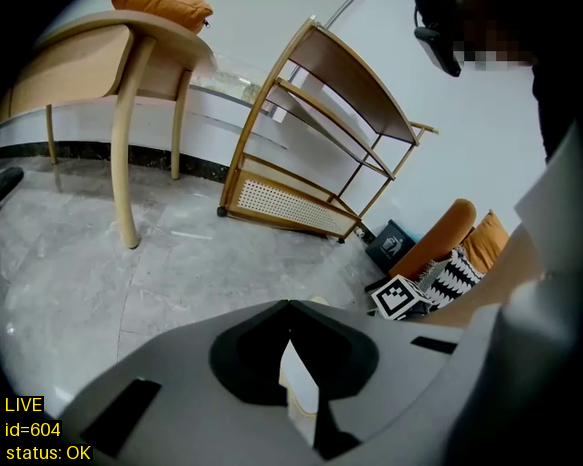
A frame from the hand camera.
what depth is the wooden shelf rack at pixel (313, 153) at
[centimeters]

70.2

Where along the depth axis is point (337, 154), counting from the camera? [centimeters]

74.5

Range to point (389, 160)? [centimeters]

84.8

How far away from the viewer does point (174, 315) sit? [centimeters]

19.2

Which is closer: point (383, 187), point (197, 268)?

point (197, 268)

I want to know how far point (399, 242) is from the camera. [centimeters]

76.2

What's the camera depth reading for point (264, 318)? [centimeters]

7.4

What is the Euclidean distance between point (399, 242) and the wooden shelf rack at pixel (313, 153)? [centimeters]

76.5

